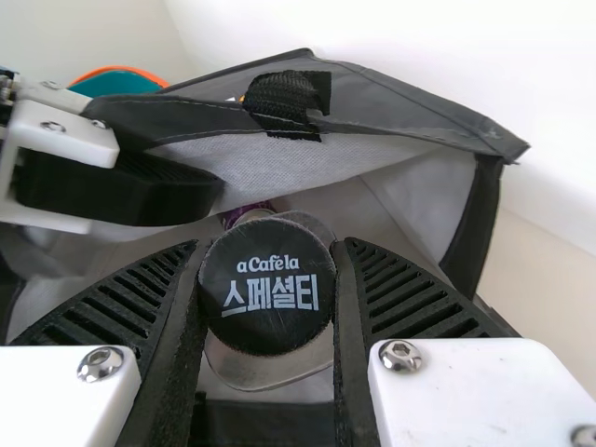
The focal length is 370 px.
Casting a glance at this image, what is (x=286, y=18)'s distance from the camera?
1.547 feet

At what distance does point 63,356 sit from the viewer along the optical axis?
0.207 feet

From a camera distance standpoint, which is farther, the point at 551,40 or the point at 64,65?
the point at 64,65

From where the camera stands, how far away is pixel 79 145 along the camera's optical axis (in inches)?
5.12

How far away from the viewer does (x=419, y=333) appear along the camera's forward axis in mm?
75

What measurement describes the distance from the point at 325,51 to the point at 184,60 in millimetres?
408

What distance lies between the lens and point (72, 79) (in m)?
0.628

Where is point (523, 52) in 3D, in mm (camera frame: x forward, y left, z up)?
(292, -182, 137)

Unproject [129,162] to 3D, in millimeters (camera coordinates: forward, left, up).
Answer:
(156, 72, 26)

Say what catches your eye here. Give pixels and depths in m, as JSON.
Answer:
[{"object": "bottle", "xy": [268, 286], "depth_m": 0.096}]

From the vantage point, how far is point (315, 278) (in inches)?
3.81

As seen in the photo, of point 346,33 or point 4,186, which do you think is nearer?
point 4,186

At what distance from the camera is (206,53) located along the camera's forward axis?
0.703m

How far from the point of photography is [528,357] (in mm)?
63

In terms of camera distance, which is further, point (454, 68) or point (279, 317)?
point (454, 68)

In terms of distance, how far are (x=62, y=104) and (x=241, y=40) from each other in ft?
1.611

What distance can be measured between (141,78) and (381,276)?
2.220 ft

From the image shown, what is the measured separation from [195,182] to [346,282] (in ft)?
0.351
